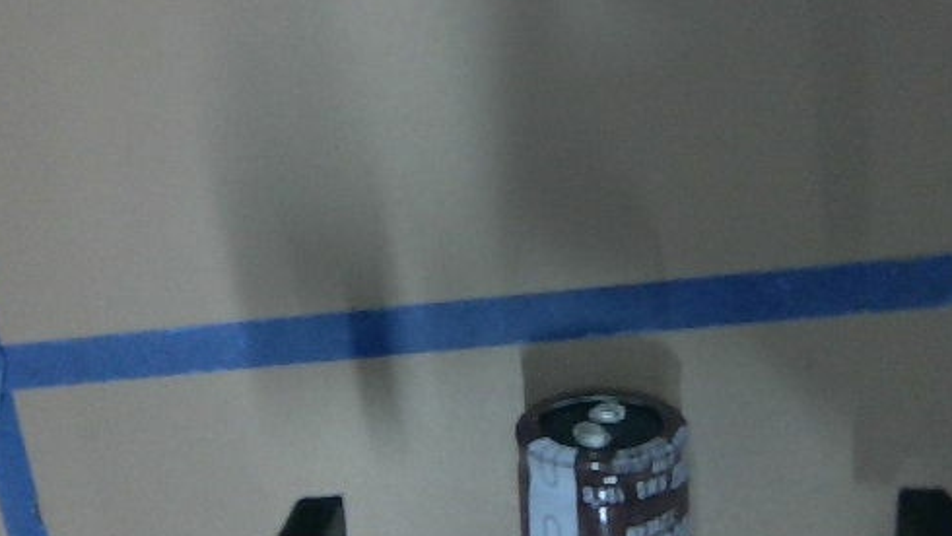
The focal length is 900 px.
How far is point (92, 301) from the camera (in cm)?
18.3
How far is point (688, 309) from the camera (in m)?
0.169
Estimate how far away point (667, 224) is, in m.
0.166
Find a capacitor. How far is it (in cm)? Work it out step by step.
Pixel: (605, 467)
Edges: (522, 525), (689, 519)
Size in pixels = √((689 − 522)² + (525 − 519)²) = 167 px
Real size ≈ 2.8 cm
Depth = focal length × real size / size in pixels = 900 × 2.8 / 167 = 15.1 cm
